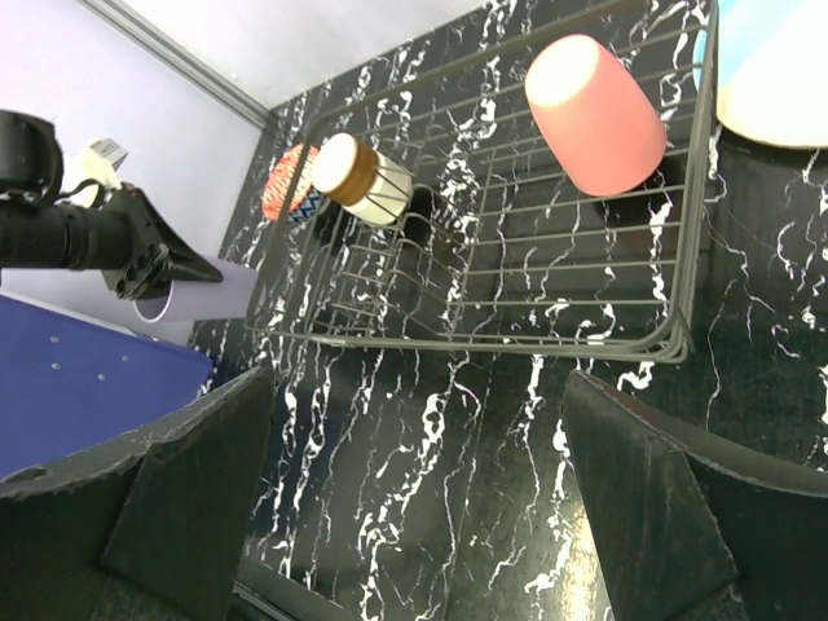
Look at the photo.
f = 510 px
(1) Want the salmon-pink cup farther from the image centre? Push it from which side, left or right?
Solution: Left
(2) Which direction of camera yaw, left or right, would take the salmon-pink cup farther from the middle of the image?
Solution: Left
